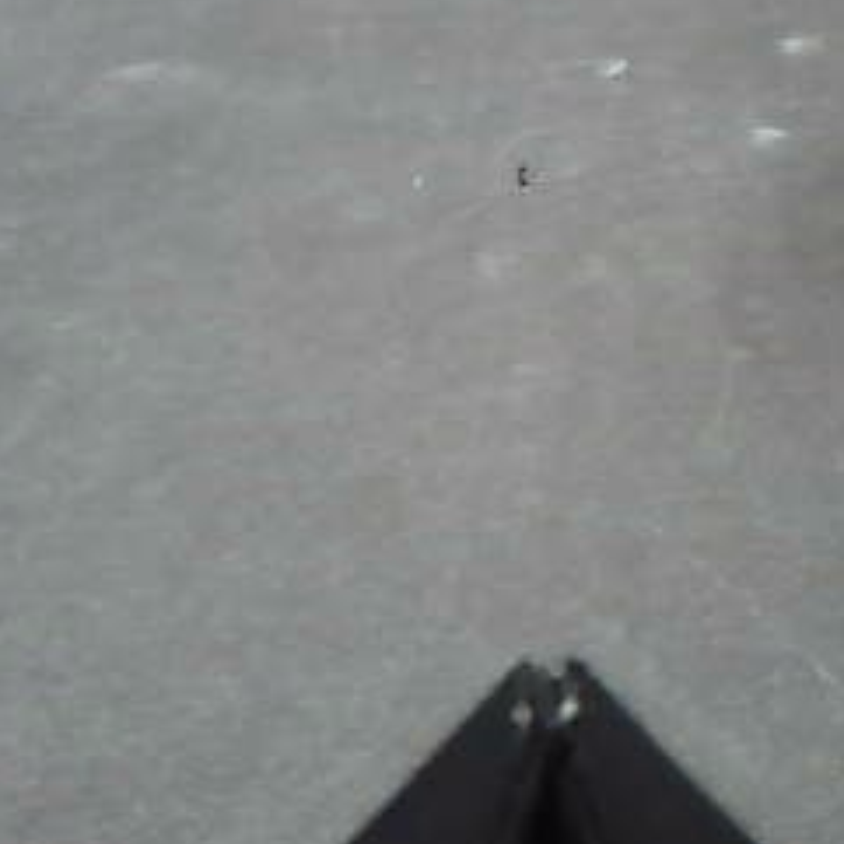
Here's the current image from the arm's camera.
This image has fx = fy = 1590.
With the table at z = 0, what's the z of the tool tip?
about 11.8 centimeters
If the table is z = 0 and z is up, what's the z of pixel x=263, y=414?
about 0.0 centimeters
